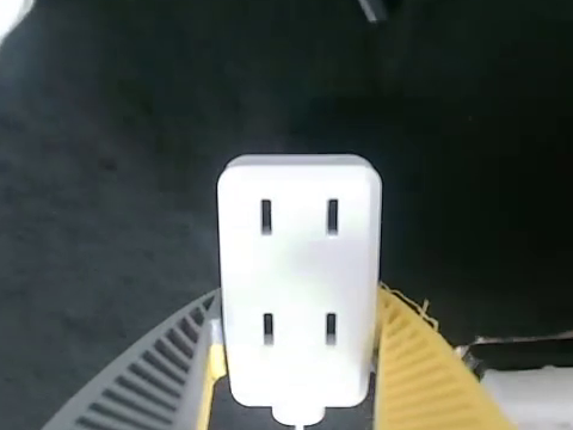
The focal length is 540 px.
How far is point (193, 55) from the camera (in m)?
0.12
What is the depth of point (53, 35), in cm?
12.5
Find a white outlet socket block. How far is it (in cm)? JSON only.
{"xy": [301, 215], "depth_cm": 10.3}
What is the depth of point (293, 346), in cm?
11.2
